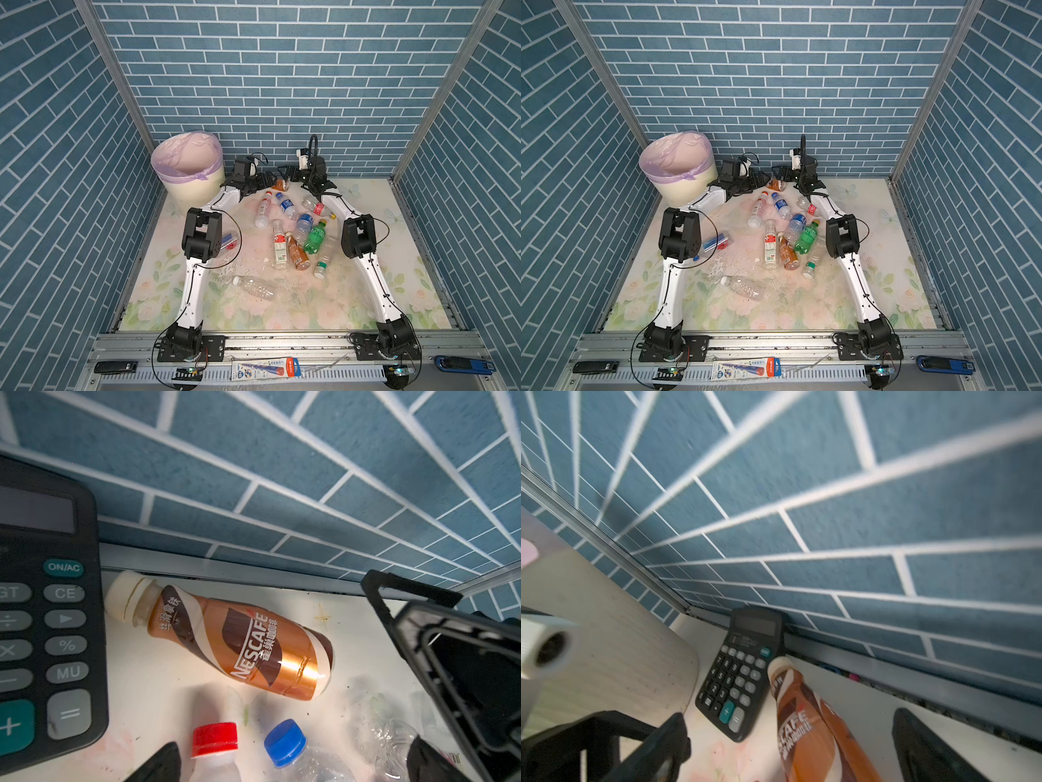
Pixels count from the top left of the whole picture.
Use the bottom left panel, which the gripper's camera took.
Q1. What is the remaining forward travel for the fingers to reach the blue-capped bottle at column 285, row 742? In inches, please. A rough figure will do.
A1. 2 in

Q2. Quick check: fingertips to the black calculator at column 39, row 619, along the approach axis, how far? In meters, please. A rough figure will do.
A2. 0.05 m

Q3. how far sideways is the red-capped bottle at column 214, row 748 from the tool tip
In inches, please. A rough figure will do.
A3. 2 in to the left

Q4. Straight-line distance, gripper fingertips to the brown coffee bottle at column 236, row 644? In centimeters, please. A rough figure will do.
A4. 8 cm

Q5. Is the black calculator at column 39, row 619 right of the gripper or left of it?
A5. left

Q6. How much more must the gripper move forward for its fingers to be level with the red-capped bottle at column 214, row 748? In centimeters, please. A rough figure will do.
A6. 4 cm

